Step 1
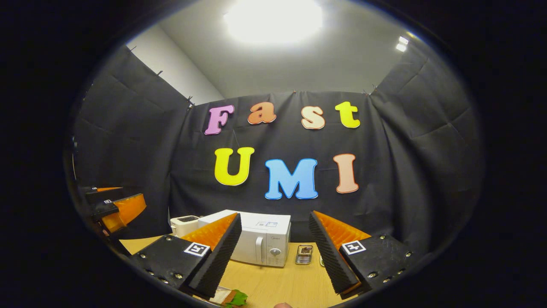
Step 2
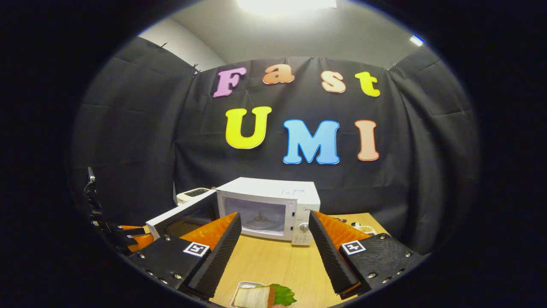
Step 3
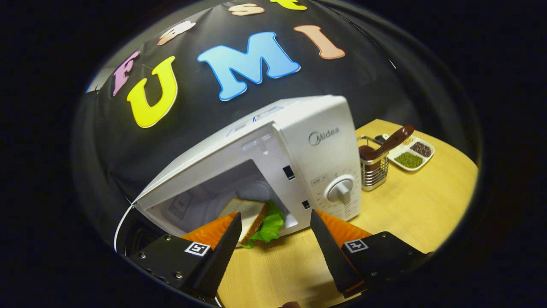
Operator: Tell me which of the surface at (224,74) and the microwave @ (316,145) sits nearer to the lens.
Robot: the microwave @ (316,145)
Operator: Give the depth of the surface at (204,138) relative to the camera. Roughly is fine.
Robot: 454 millimeters
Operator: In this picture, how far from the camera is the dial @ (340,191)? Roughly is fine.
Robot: 152 millimeters
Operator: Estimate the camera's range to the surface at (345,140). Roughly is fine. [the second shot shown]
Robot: 753 millimeters
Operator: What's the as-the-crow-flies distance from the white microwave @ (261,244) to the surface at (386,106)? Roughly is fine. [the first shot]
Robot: 1287 millimeters
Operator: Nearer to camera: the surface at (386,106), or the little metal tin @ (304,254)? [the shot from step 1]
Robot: the little metal tin @ (304,254)
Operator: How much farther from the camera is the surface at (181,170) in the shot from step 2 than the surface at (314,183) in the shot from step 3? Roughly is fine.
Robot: 783 millimeters
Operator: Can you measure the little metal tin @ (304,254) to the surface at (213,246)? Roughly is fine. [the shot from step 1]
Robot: 590 millimeters
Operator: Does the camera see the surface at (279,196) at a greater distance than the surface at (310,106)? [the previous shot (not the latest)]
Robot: no
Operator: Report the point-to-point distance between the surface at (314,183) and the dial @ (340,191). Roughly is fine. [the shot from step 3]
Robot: 41 millimeters
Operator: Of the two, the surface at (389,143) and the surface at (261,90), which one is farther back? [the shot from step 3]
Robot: the surface at (261,90)
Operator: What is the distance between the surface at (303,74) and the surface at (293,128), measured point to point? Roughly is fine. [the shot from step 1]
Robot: 1897 millimeters
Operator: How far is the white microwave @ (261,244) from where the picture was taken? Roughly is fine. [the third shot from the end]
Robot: 421 millimeters
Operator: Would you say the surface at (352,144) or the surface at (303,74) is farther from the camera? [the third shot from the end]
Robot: the surface at (303,74)
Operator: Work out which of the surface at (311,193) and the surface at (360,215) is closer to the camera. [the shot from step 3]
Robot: the surface at (311,193)
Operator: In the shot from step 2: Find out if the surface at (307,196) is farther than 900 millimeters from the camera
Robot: no
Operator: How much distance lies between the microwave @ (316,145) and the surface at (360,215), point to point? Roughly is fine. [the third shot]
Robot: 210 millimeters
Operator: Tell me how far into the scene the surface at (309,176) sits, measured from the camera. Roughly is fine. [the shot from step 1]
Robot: 849 millimeters
